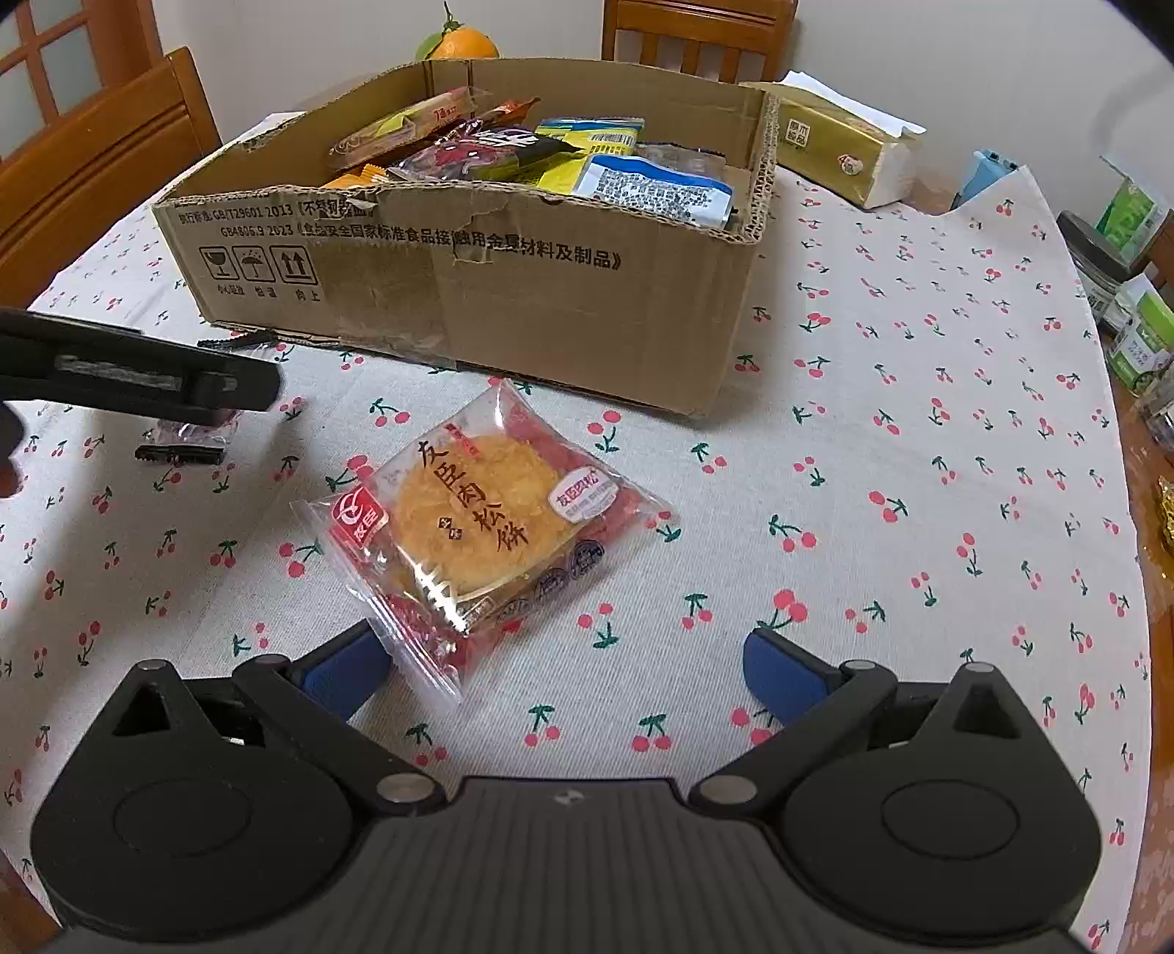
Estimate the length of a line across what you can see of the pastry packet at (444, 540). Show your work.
True size ≈ 7.9 cm
Edges: (366, 612), (561, 435)
Size in the image = √((561 - 366)² + (612 - 435)²) = 263 px
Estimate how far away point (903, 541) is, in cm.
17.0
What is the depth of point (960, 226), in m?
0.309
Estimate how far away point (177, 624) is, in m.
0.146
